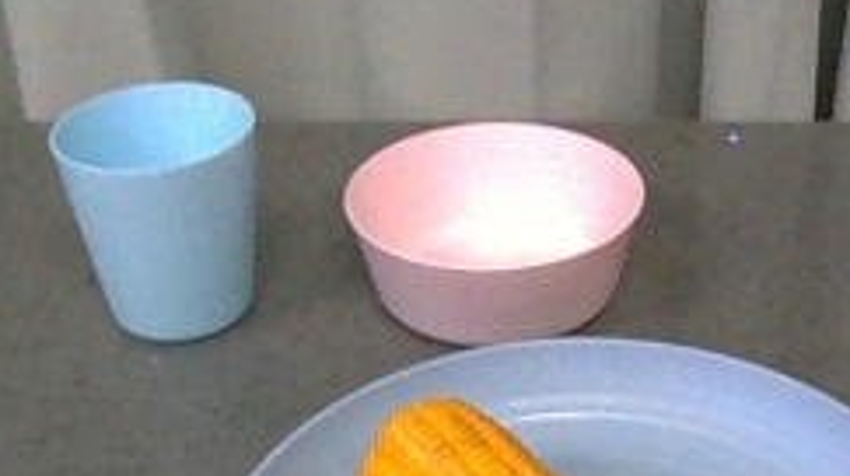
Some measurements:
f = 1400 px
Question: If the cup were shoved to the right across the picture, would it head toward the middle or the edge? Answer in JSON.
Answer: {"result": "the middle"}

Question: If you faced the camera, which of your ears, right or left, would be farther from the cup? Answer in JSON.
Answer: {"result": "left"}

